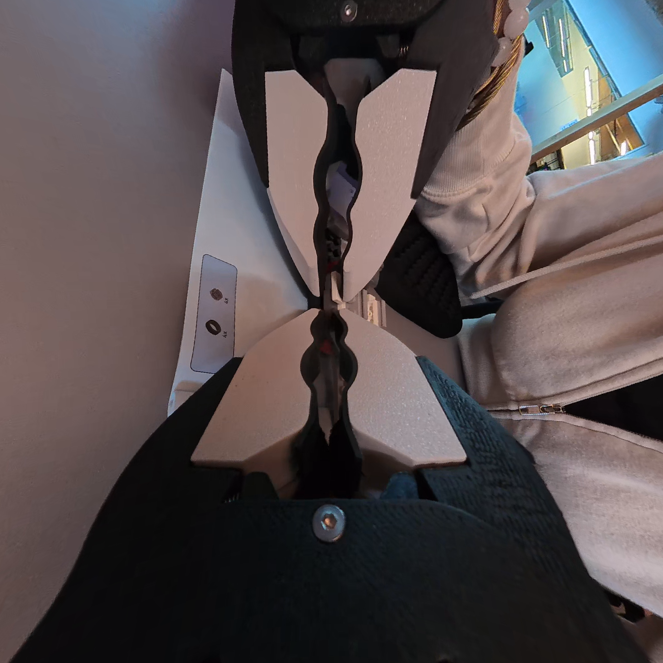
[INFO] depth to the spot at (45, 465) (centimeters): 7.6
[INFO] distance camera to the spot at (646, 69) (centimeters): 351.7
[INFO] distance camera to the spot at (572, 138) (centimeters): 365.5
